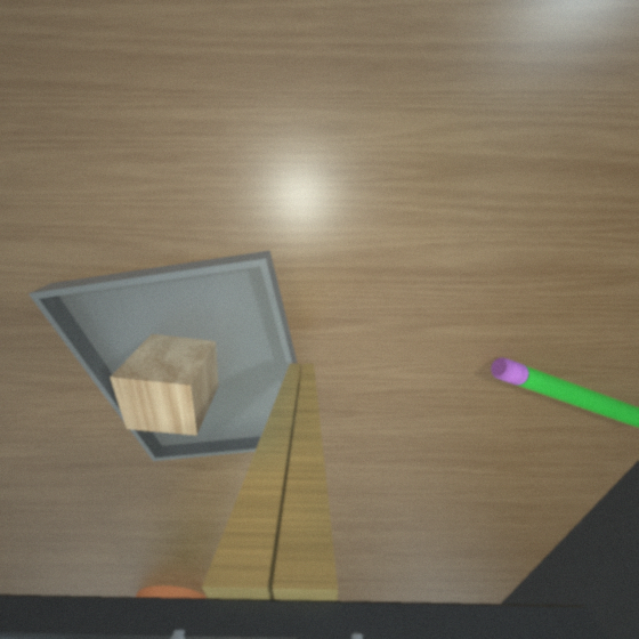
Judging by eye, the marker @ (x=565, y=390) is 0.16 m from the camera.
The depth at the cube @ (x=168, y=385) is 0.12 m.
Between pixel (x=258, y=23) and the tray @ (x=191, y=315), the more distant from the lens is the tray @ (x=191, y=315).
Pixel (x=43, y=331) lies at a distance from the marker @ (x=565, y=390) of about 0.29 m.
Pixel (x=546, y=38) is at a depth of 0.09 m.
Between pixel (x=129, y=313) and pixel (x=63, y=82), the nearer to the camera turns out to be pixel (x=63, y=82).
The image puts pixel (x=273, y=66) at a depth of 0.10 m.
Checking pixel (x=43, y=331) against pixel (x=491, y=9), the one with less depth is pixel (x=491, y=9).
